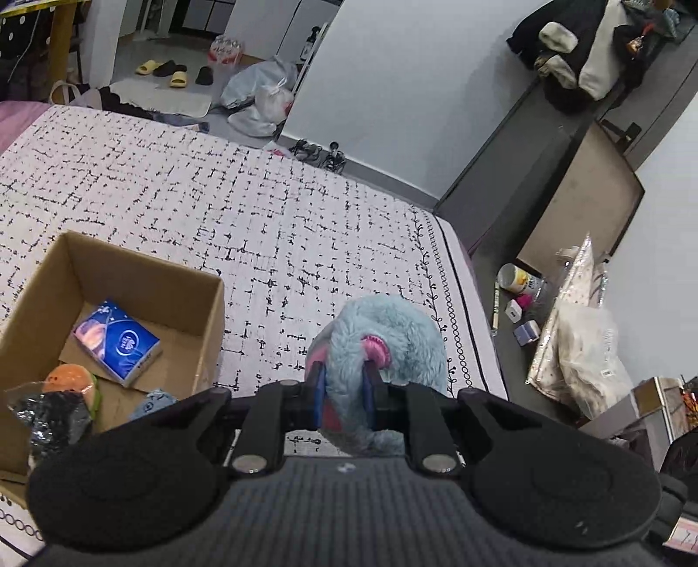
Operator: what depth is the orange-and-green plush at
(Unit: centimetres) Just the number.
Robot: 18.5
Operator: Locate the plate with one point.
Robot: Plate not visible.
Operator: Locate a blue tissue pack with one point.
Robot: (x=118, y=343)
Operator: distance camera point (x=172, y=196)
(Unit: centimetres) Just the number.
Robot: 40.3
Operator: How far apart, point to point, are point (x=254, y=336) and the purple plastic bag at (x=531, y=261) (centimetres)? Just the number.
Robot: Not in frame.
Operator: Is point (x=248, y=364) in front of point (x=563, y=169), as seen from the camera?
Robot: Yes.
Operator: does the camera sit more than 9 cm from the cardboard box at (x=144, y=279)
Robot: Yes.
